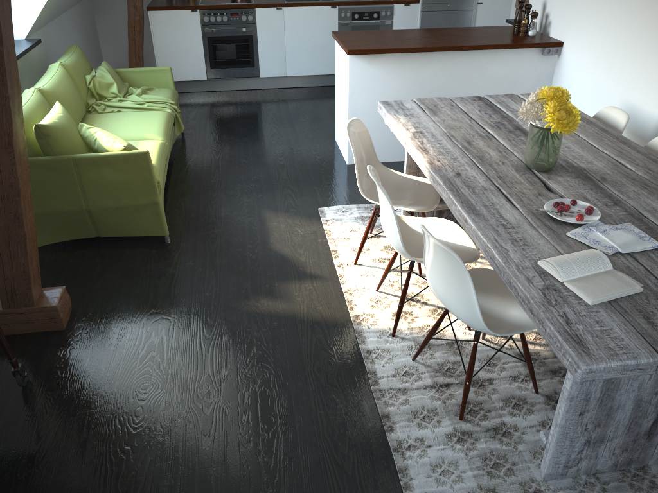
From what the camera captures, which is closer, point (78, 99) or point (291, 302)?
point (291, 302)

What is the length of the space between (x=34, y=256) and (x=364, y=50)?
264 centimetres

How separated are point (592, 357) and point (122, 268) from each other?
2.64 meters

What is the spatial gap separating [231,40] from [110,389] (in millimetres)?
4672

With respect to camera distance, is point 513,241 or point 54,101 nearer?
point 513,241

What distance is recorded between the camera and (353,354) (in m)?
2.69

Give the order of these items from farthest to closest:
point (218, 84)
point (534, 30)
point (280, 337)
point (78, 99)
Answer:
point (218, 84), point (534, 30), point (78, 99), point (280, 337)

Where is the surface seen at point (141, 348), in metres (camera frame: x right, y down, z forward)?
(-0.90, 0.49, 2.73)

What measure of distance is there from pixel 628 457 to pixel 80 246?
313 cm

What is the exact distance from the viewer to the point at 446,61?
4338 millimetres

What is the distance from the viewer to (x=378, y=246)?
3520 mm

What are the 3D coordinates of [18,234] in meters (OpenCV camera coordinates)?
(-1.40, -0.05, 2.57)

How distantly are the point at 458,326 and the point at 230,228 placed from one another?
1.65 meters

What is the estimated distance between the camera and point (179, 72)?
20.6 feet

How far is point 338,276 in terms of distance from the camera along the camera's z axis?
127 inches

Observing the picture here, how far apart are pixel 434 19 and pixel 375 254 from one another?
4006mm

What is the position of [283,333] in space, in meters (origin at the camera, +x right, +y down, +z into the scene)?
(-0.22, 0.43, 2.82)

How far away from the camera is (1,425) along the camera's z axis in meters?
2.33

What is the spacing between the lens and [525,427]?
2.30 meters

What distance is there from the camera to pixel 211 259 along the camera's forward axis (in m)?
3.41

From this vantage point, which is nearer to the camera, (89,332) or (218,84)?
(89,332)

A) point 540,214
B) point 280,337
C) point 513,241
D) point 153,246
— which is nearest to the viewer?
point 513,241

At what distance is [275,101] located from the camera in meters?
6.16
